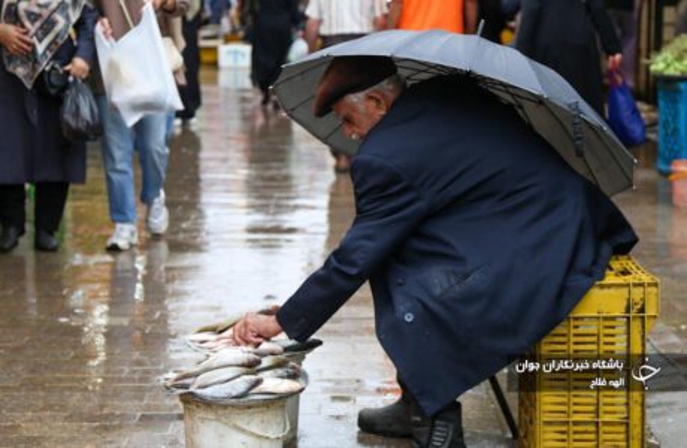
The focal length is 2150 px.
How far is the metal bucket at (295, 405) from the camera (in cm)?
764.7
